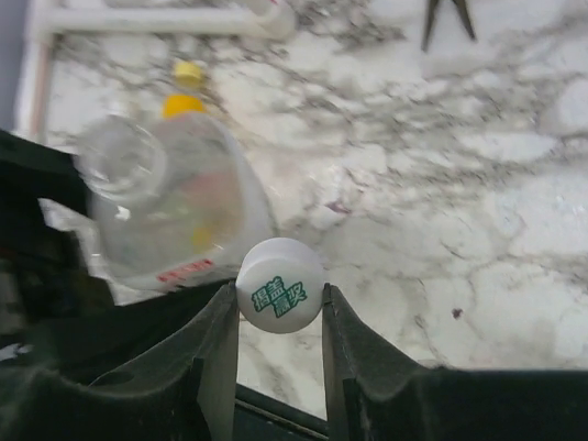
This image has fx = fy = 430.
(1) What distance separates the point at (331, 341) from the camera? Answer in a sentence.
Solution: The z-distance from the camera to the point at (331, 341) is 4 in.
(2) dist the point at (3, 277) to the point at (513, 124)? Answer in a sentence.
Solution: The direct distance between the point at (3, 277) and the point at (513, 124) works out to 15 in.
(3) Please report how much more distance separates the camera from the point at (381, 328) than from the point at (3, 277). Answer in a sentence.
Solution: How much farther the point at (381, 328) is than the point at (3, 277) from the camera: 8 in.
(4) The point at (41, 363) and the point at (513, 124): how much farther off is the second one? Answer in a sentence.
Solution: The range offset of the point at (513, 124) beyond the point at (41, 363) is 7 in.
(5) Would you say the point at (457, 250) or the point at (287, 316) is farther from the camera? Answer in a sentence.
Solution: Of the two, the point at (457, 250) and the point at (287, 316), the farther is the point at (457, 250).
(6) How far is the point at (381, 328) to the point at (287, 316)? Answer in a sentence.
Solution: The distance separating the point at (381, 328) and the point at (287, 316) is roughly 11 in.
